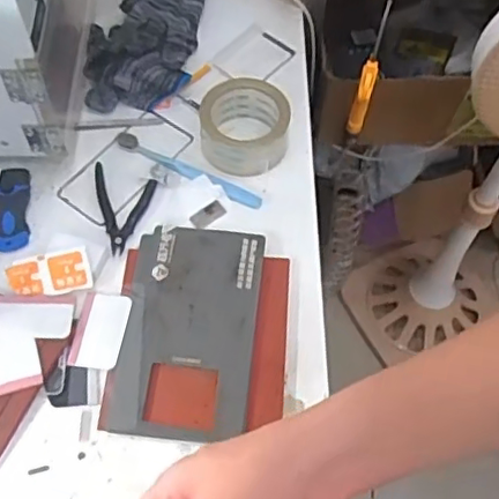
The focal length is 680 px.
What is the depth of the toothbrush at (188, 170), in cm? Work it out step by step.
Opposite edges: (117, 136), (261, 205)
True size across the line of sight ≈ 18.1 cm
Size in the image = √((261 - 117)² + (205 - 136)²) = 160 px
Depth = focal length × true size / size in the image = 680 × 18.1 / 160 = 76.9 cm
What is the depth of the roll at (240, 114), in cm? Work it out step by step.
Opposite edges: (244, 77), (244, 177)
True size across the line of sight ≈ 11.3 cm
Size in the image = 177 - 77 = 100 px
Depth = focal length × true size / size in the image = 680 × 11.3 / 100 = 76.8 cm
